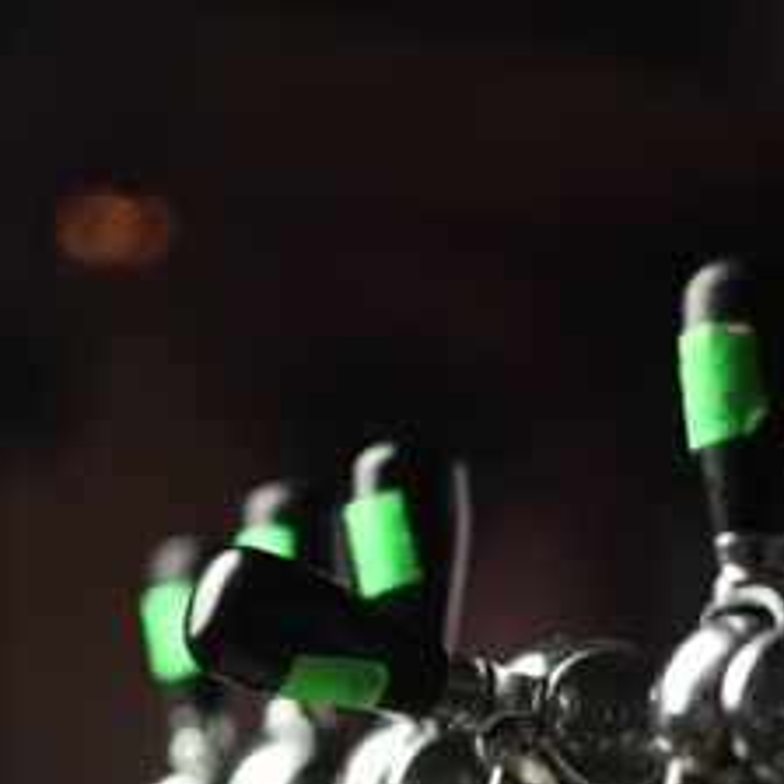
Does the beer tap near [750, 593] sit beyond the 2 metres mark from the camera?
no
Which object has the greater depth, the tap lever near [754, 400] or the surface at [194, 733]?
the surface at [194, 733]
